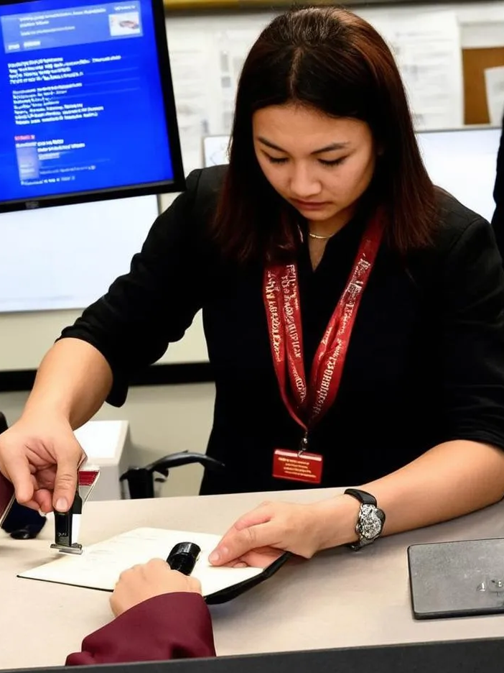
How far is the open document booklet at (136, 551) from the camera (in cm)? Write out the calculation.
Opposite edges: (19, 576), (288, 556)
Real span ~ 33.7 cm
Span in pixels = sqrt((288 - 19)**2 + (576 - 556)**2) = 270 px
Focal length ~ 1030 px
Depth = focal length * real span / span in pixels = 1030 * 33.7 / 270 = 128.6 cm
